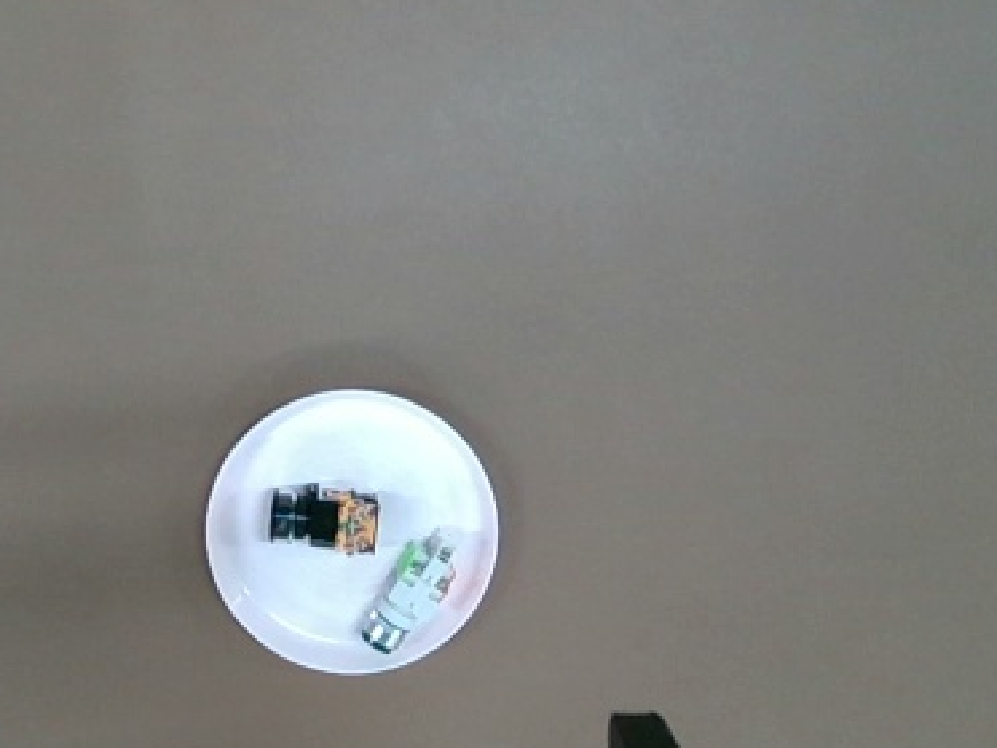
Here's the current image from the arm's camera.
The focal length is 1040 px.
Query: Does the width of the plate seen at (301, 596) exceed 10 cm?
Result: yes
